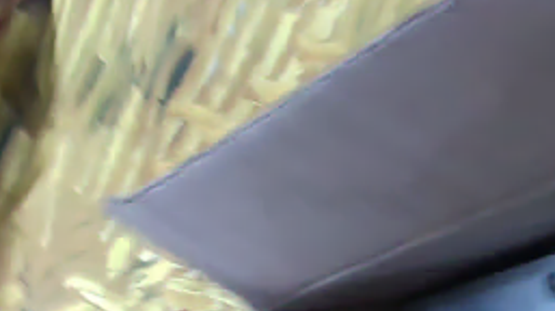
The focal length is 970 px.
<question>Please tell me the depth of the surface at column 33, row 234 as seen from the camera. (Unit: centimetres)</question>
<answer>~62.5 centimetres.</answer>
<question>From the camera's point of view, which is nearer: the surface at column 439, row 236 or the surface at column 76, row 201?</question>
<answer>The surface at column 439, row 236.</answer>
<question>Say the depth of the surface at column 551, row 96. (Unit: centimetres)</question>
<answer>~18.2 centimetres.</answer>
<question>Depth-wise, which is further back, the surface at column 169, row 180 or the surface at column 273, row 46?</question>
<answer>The surface at column 273, row 46.</answer>
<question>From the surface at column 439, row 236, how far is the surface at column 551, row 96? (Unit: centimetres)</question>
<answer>~5.6 centimetres.</answer>
